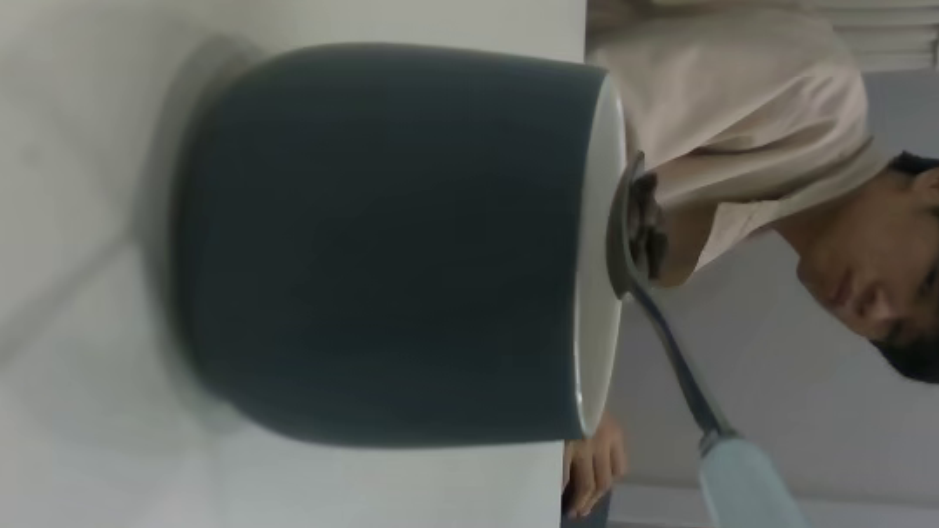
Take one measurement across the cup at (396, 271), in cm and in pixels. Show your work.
Actual size ≈ 9.0 cm
Edge pixels: (394, 447), (399, 46)
Size in pixels = √((399 - 394)² + (447 - 46)²) = 401 px
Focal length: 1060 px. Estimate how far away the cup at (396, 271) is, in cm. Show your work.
Distance from the camera = focal length × actual size / size in pixels = 1060 × 9.0 / 401 = 23.8 cm
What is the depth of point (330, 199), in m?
0.223
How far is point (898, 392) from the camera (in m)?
1.381
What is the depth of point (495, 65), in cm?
23.6
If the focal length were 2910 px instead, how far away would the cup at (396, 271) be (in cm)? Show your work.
Distance from the camera = focal length × actual size / size in pixels = 2910 × 9.0 / 401 = 65.3 cm
